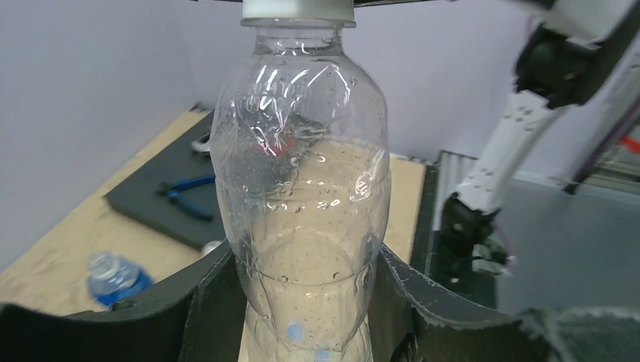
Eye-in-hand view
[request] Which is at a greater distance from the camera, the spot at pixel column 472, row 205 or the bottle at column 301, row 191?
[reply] spot at pixel column 472, row 205
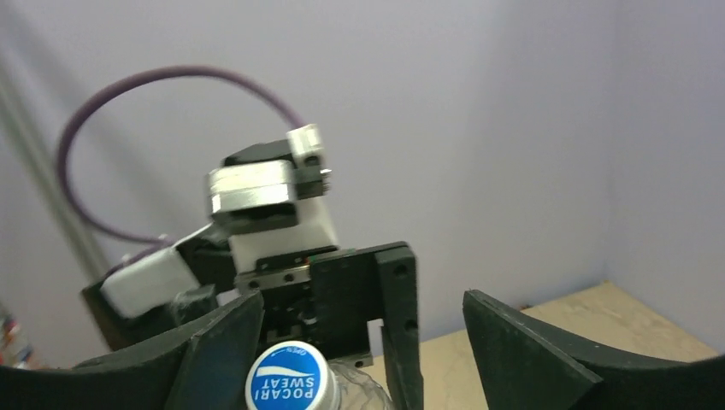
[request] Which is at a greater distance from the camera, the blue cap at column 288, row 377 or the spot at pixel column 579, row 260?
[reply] spot at pixel column 579, row 260
